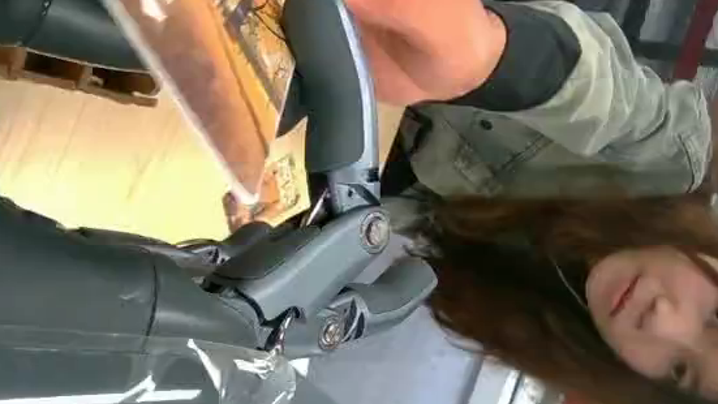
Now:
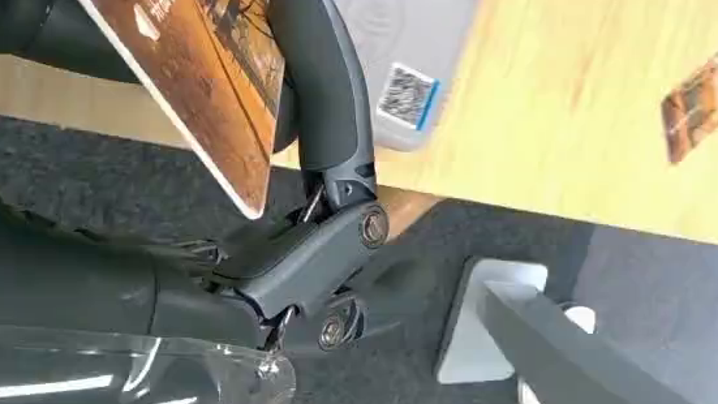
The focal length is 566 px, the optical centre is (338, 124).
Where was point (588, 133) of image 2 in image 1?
[142, 223]
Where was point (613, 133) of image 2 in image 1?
[169, 222]
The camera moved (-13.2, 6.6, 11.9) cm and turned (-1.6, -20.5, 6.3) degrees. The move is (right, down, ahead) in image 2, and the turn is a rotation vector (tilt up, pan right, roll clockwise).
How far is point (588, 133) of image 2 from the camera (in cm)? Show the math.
Same point in image 1: (142, 223)
Lens distortion: small
Without the rotation = (142, 223) rotated by (1.6, 20.5, -6.3) degrees = (362, 211)
Shift in x = 362 - 588 = -226 px
Pixels from centre = 362 - 338 = 24 px
Depth = (focal length × move right - pixels from centre × move ahead) / shift = (566 × (-13.2) - 24 × 11.9) / (-226) = (-7471.2 - 285.6) / (-226) = -7756.8 / (-226) = 34.3 cm
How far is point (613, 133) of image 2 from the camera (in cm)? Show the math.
Same point in image 1: (169, 222)
Lens distortion: small
Without the rotation = (169, 222) rotated by (1.6, 20.5, -6.3) degrees = (387, 209)
Shift in x = 387 - 613 = -226 px
Pixels from centre = 387 - 338 = 49 px
Depth = (focal length × move right - pixels from centre × move ahead) / shift = (566 × (-13.2) - 49 × 11.9) / (-226) = (-7471.2 - 583.1) / (-226) = -8054.3 / (-226) = 35.6 cm
